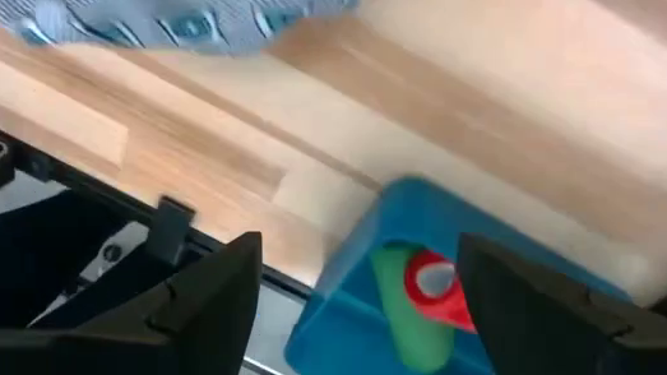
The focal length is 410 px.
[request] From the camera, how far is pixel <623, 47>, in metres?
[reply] 0.180
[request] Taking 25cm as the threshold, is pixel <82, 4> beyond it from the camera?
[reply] no
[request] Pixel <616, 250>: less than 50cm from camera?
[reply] yes
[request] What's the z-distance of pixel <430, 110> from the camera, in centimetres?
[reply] 21.1
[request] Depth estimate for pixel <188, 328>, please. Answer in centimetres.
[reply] 6.1
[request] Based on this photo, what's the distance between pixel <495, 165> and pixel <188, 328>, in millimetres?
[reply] 194
